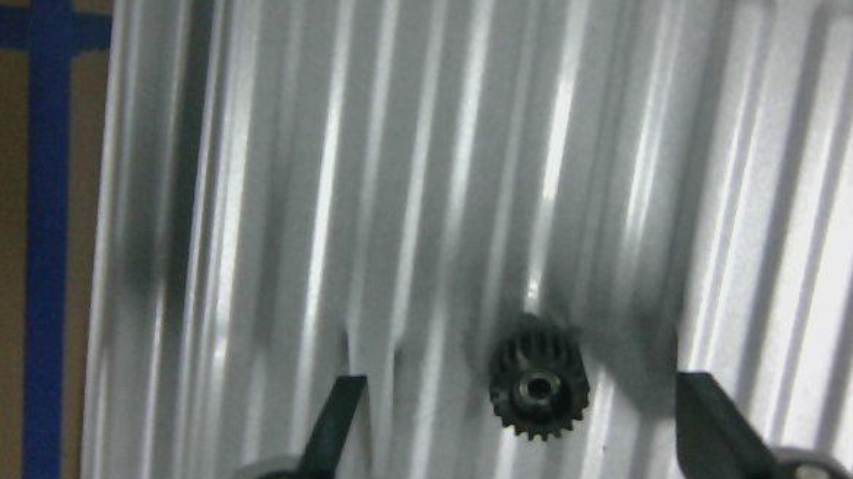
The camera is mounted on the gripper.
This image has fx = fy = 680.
(1) Say the depth of the small black gear at (541, 386). [centimetres] No need to be exact.
Solution: approx. 15cm
